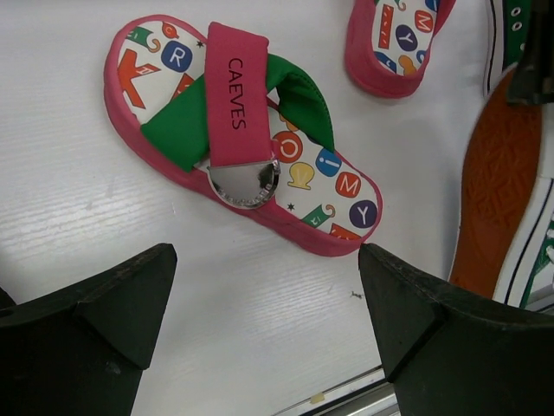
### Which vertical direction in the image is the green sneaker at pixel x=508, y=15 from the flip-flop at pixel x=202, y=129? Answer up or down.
up

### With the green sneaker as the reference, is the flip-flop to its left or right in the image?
left

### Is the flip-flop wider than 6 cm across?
Yes

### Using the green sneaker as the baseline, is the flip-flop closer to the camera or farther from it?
closer

